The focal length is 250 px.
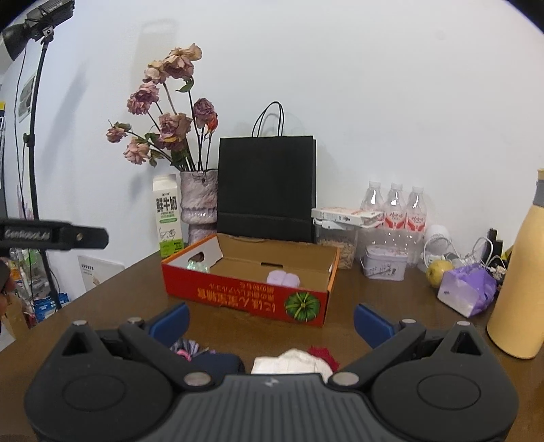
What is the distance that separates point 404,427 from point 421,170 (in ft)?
2.34

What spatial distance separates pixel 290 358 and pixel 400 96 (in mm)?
686

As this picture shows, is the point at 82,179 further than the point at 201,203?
Yes

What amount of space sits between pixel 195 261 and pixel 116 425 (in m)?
0.55

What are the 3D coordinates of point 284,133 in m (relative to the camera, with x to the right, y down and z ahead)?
(0.033, -0.314, 0.664)

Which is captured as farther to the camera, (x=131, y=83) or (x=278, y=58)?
(x=131, y=83)

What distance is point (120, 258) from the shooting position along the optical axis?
99.1 centimetres

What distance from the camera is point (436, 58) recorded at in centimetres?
46.1

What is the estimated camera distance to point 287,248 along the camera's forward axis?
0.62 m

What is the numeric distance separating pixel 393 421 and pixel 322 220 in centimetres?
57.2

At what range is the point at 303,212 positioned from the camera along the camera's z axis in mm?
597

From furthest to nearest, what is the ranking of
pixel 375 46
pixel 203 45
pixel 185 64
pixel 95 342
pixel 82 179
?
1. pixel 82 179
2. pixel 203 45
3. pixel 375 46
4. pixel 185 64
5. pixel 95 342

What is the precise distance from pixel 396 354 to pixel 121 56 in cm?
124.4

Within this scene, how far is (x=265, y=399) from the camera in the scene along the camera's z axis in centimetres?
4.9

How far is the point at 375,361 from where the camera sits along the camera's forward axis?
0.06 m

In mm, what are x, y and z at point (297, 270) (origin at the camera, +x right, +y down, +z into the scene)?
(61, 64, 616)

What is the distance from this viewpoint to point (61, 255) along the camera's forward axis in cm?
115.3

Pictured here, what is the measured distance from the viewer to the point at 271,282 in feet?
1.46

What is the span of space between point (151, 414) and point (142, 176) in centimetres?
96.1

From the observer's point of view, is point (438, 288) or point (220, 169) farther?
point (220, 169)

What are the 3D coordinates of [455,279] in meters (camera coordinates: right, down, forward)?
(0.373, 0.070, 0.415)

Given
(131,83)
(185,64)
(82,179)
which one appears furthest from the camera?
(82,179)

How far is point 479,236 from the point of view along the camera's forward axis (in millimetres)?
581
